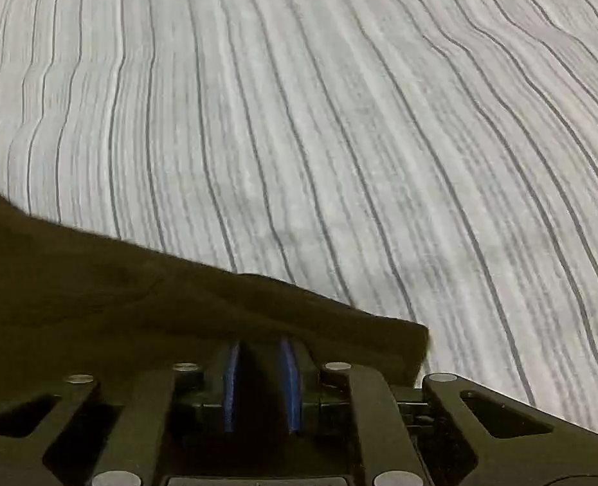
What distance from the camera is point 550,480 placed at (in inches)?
2.18

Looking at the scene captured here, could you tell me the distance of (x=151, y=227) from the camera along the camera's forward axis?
193 mm

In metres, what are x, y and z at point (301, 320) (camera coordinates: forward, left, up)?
(0.148, -0.001, -0.024)

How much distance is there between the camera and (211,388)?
3.73 inches

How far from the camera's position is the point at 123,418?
7.1cm

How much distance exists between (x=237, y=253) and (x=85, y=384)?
10.4cm

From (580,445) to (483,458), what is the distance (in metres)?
0.018

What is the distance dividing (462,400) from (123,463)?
0.200ft

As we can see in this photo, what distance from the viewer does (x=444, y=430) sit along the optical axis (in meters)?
0.075

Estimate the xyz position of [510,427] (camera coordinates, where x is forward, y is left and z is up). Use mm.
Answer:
(75, -38, -32)

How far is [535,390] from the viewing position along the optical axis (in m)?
0.140

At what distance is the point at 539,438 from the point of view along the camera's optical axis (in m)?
0.066

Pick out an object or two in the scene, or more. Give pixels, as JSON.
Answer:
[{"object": "white striped bedspread", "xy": [322, 74]}]

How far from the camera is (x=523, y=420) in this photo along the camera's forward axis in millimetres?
75
